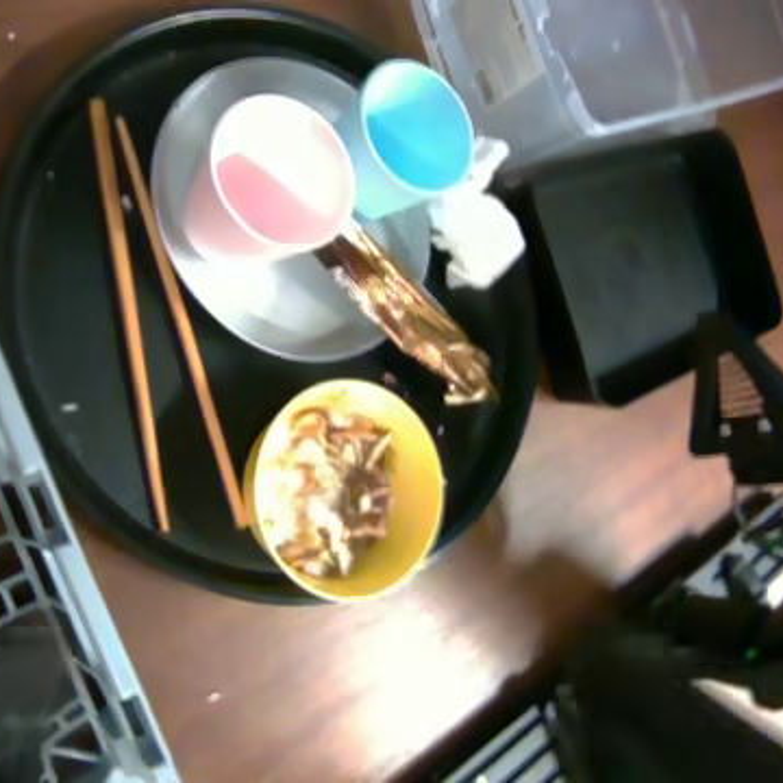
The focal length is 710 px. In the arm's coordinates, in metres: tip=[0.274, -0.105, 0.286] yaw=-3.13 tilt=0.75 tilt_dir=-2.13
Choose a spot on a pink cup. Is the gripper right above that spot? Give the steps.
Pink cup: pixel (268, 207)
Going straight down, the gripper lands at: (79, 551)
Offset right in the picture ≈ 0.093 m
Offset up in the picture ≈ 0.175 m
Picture right, in the arm's axes = (cos(yaw), sin(yaw)) = (cos(-3.13), sin(-3.13)) = (-1.000, -0.012)
Picture up, in the arm's axes = (-sin(yaw), cos(yaw)) = (0.012, -1.000)
Move = offset right * picture right + offset up * picture up = 0.093 * (-1.000, -0.012) + 0.175 * (0.012, -1.000) = (-0.091, -0.176) m
Goal = tip + move = (0.274, -0.105) + (-0.091, -0.176) = (0.183, -0.281) m
Length of the move = sqrt((-0.091)^2 + (-0.176)^2) = 0.198 m
Lined up (within 0.02 m)? 0.198 >= 0.02, so no
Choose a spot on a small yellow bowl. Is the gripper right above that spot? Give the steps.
Small yellow bowl: pixel (394, 555)
Going straight down, the gripper lands at: (79, 551)
Offset right in the picture ≈ 0.191 m
Offset up in the picture ≈ -0.011 m
Picture right, in the arm's axes = (cos(yaw), sin(yaw)) = (cos(-3.13), sin(-3.13)) = (-1.000, -0.012)
Picture up, in the arm's axes = (-sin(yaw), cos(yaw)) = (0.012, -1.000)
Move = offset right * picture right + offset up * picture up = 0.191 * (-1.000, -0.012) + (-0.011) * (0.012, -1.000) = (-0.191, 0.009) m
Goal = tip + move = (0.274, -0.105) + (-0.191, 0.009) = (0.083, -0.096) m
Length of the move = sqrt((-0.191)^2 + 0.009^2) = 0.191 m
Lined up (within 0.02 m)? 0.191 >= 0.02, so no
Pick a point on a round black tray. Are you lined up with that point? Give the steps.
Round black tray: pixel (51, 296)
Going straight down, the gripper lands at: (79, 551)
Offset right in the picture ≈ -0.008 m
Offset up in the picture ≈ 0.125 m
Picture right, in the arm's axes = (cos(yaw), sin(yaw)) = (cos(-3.13), sin(-3.13)) = (-1.000, -0.012)
Picture up, in the arm's axes = (-sin(yaw), cos(yaw)) = (0.012, -1.000)
Move = offset right * picture right + offset up * picture up = -0.008 * (-1.000, -0.012) + 0.125 * (0.012, -1.000) = (0.009, -0.125) m
Goal = tip + move = (0.274, -0.105) + (0.009, -0.125) = (0.283, -0.230) m
Length of the move = sqrt(0.009^2 + (-0.125)^2) = 0.125 m
Lined up (within 0.02 m)? 0.125 >= 0.02, so no
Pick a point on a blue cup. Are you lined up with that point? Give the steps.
Blue cup: pixel (405, 127)
Going straight down, the gripper lands at: (79, 551)
Offset right in the picture ≈ 0.174 m
Offset up in the picture ≈ 0.236 m
Picture right, in the arm's axes = (cos(yaw), sin(yaw)) = (cos(-3.13), sin(-3.13)) = (-1.000, -0.012)
Picture up, in the arm's axes = (-sin(yaw), cos(yaw)) = (0.012, -1.000)
Move = offset right * picture right + offset up * picture up = 0.174 * (-1.000, -0.012) + 0.236 * (0.012, -1.000) = (-0.171, -0.238) m
Goal = tip + move = (0.274, -0.105) + (-0.171, -0.238) = (0.103, -0.343) m
Length of the move = sqrt((-0.171)^2 + (-0.238)^2) = 0.293 m
Lined up (within 0.02 m)? 0.293 >= 0.02, so no
